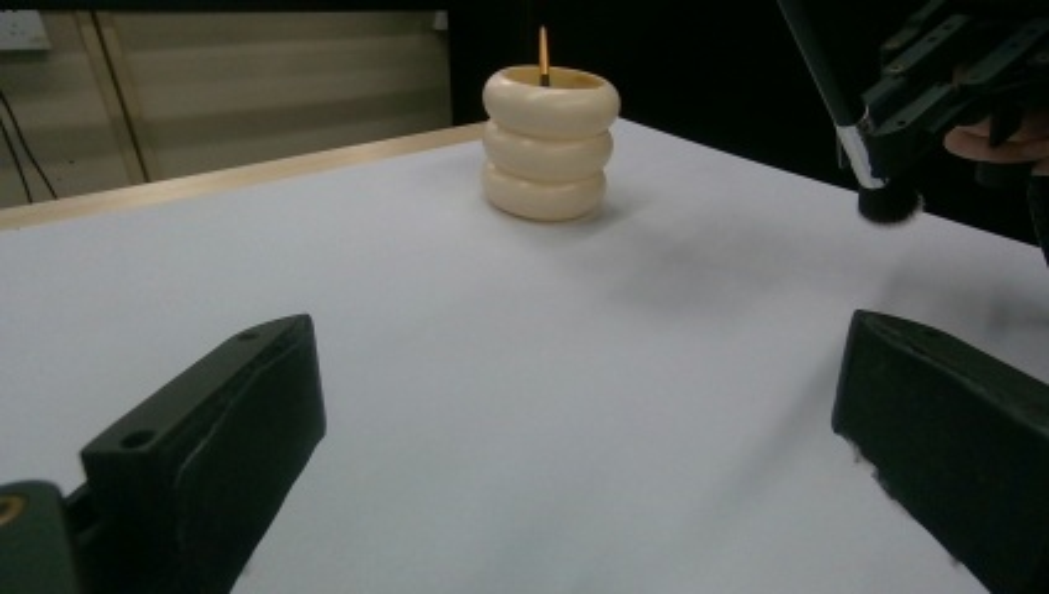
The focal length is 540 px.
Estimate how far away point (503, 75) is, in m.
0.415
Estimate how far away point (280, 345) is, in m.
0.074
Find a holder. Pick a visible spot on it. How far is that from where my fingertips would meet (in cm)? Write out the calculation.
Where the fingertips would meet: pixel (570, 333), depth ~ 11.4 cm
Holder: pixel (552, 139), depth ~ 38.1 cm
Forward = object depth - fingertip depth = 38.1 - 11.4 = 26.7 cm
Right of the fingertips ~ 1.1 cm
Down from the fingertips ~ -12.0 cm
Straight-line distance = sqrt(forward**2 + right**2 + down**2) = sqrt(26.7**2 + 1.1**2 + (-12.0)**2) = 29.3 cm
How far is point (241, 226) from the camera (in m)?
0.373
